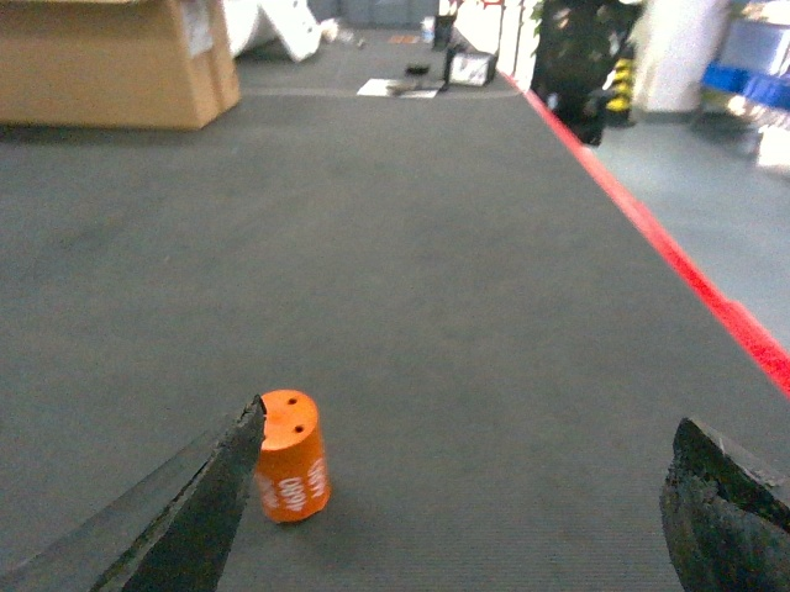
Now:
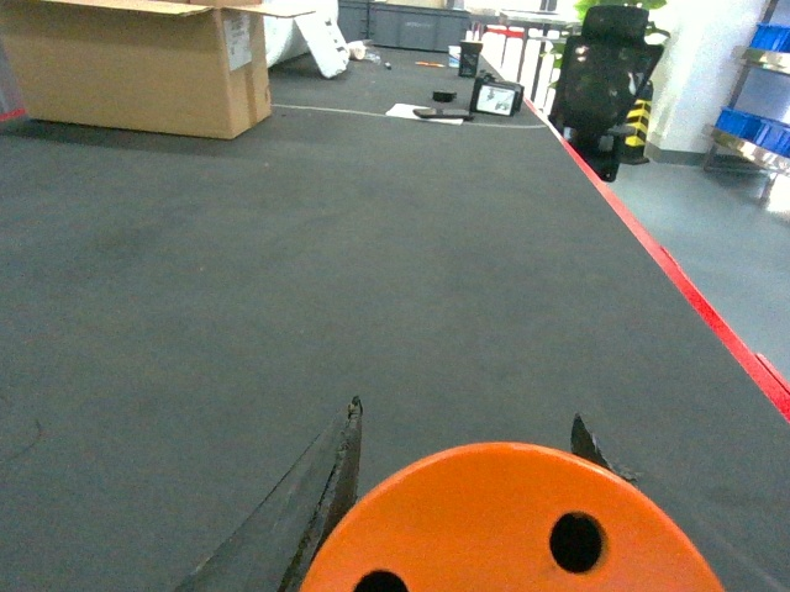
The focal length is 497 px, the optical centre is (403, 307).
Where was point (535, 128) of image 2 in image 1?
[509, 96]
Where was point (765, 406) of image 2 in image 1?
[739, 352]
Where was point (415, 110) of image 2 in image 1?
[387, 86]
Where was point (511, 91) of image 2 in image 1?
[484, 60]
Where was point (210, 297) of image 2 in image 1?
[174, 285]
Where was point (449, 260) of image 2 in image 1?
[419, 232]
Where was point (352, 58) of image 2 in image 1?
[323, 39]
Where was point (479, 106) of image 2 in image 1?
[452, 78]
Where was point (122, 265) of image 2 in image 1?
[85, 260]
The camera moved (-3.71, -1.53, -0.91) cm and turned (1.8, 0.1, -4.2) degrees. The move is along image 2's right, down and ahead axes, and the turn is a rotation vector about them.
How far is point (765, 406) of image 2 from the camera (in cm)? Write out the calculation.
Same point in image 1: (739, 352)
Lens distortion: small
Corrected for the turn = (739, 352) rotated by (-1.8, -0.1, 4.2) degrees = (734, 392)
Parallax in x = 734 - 765 = -31 px
Pixels from centre = 734 - 403 = 331 px
Depth = (focal length * move right - pixels from centre * move ahead) / parallax = (497 * (-3.71) - 331 * (-0.91)) / (-31) = (-1843.87 - (-301.21)) / (-31) = -1542.66 / (-31) = 49.8 cm
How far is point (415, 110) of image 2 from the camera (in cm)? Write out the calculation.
Same point in image 1: (387, 86)
Lens distortion: small
Corrected for the turn = (387, 86) rotated by (-1.8, -0.1, 4.2) degrees = (402, 104)
Parallax in x = 402 - 415 = -13 px
Pixels from centre = 402 - 403 = -1 px
Depth = (focal length * move right - pixels from centre * move ahead) / parallax = (497 * (-3.71) - (-1) * (-0.91)) / (-13) = (-1843.87 - 0.91) / (-13) = -1844.78 / (-13) = 141.9 cm
